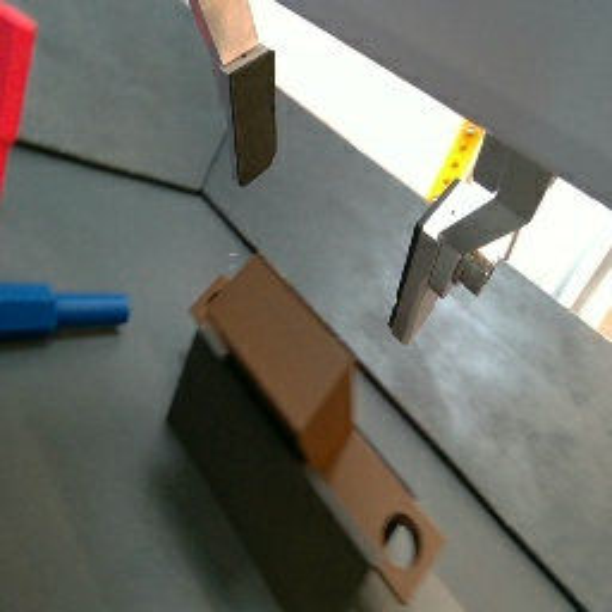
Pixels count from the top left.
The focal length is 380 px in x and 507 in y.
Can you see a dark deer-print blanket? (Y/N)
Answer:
N
